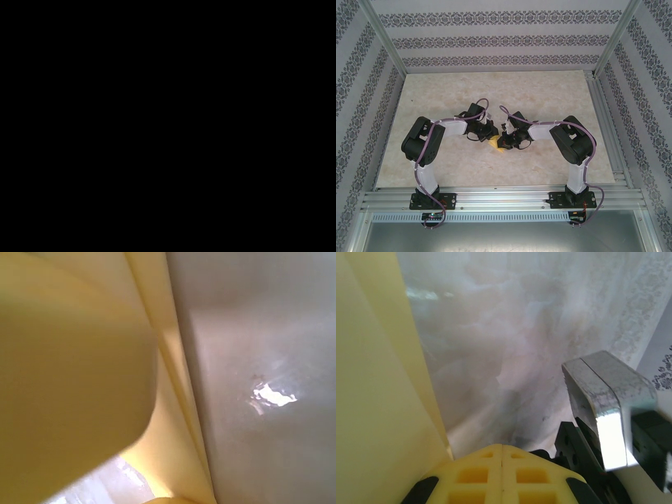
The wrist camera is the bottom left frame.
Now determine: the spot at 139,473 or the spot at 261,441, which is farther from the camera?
the spot at 139,473
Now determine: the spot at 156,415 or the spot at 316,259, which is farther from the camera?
the spot at 156,415
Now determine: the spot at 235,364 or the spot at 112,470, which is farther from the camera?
the spot at 112,470
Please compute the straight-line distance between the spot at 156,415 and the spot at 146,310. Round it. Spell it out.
three centimetres
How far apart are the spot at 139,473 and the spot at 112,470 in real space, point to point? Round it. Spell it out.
two centimetres
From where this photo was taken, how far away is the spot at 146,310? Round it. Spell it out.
seven centimetres
